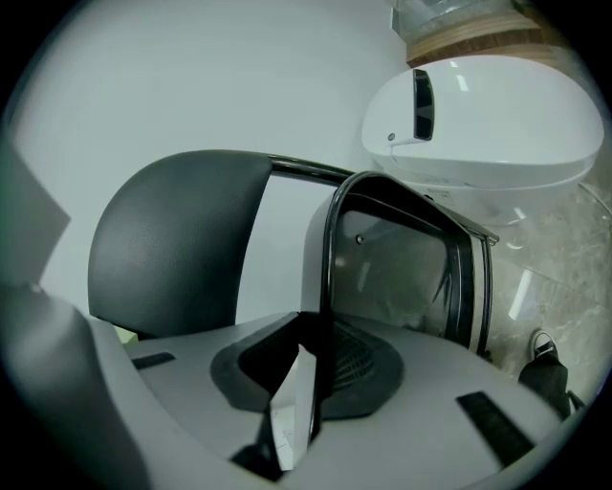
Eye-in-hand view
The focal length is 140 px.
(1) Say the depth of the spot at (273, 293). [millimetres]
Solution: 552
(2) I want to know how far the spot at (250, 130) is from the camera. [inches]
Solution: 14.8
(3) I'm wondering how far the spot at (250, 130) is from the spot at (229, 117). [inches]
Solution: 3.3
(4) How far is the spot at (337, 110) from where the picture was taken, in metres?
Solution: 0.457
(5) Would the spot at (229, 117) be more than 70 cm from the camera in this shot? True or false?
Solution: False
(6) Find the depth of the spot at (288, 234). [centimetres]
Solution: 51.6
